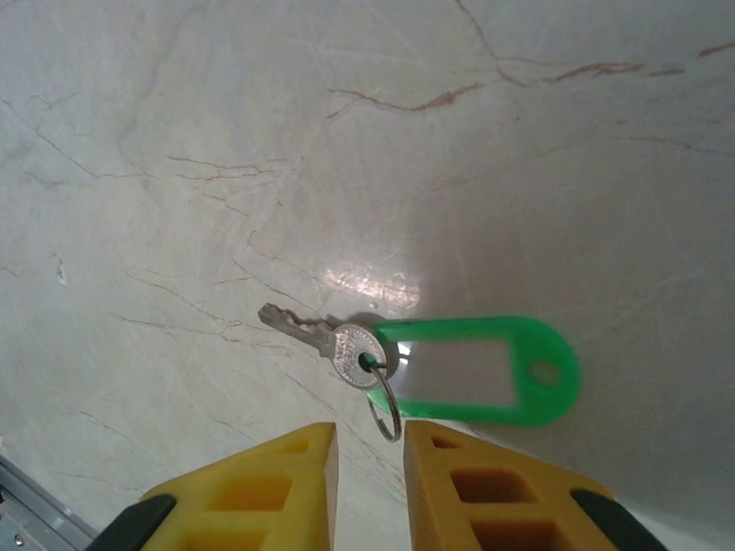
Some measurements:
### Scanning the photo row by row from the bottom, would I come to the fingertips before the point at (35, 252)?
yes

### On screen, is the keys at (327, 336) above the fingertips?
yes

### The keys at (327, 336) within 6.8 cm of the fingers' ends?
yes

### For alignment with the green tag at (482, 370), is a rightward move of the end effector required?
yes

